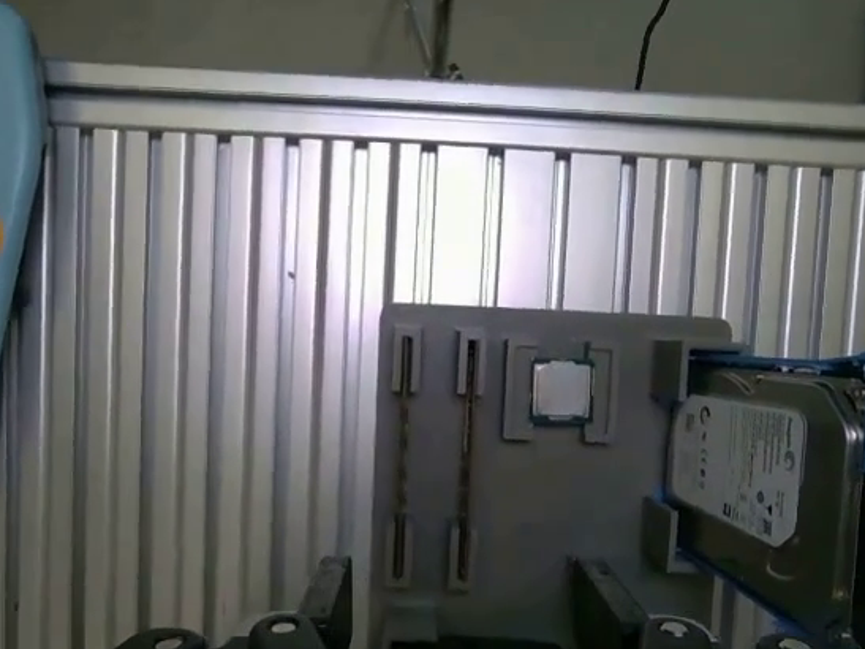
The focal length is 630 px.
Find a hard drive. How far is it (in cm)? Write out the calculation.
Pixel: (785, 512)
Edge pixels: (770, 608), (797, 369)
Apparent size = √((797 - 770)² + (608 - 369)²) = 241 px
Physical size ≈ 10.2 cm
Distance = focal length · physical size / apparent size = 630 · 10.2 / 241 = 26.7 cm
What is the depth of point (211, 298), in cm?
36.6
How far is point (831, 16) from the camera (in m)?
0.86
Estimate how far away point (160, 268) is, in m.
0.36
